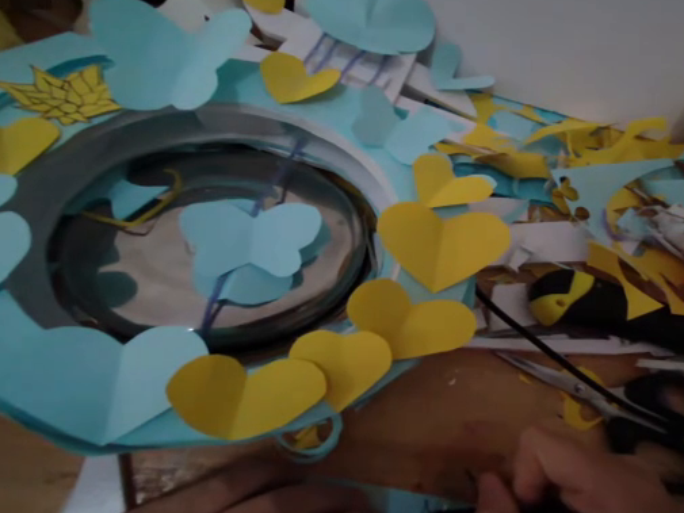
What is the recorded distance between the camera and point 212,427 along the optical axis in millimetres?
149

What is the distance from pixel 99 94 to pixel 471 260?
0.16m

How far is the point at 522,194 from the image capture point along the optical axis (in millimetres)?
243

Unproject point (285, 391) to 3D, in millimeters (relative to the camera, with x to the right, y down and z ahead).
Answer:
(-18, 60, 153)

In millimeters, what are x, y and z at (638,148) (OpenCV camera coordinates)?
(189, -92, 244)

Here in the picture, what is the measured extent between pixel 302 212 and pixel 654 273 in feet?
0.67

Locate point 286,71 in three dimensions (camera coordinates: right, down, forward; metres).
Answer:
(-0.021, -0.100, 0.179)

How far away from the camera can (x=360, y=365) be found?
0.509ft

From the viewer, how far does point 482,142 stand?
9.32 inches

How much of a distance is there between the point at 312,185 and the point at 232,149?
0.05m

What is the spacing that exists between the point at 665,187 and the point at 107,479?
1.104 ft

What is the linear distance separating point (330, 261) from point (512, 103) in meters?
0.20

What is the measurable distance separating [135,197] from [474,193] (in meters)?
0.14

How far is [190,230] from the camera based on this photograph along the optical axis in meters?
0.19

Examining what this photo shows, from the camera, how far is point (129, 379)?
6.08 inches

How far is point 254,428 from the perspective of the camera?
151 mm

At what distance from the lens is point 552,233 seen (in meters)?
0.23

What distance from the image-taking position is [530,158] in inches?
9.11
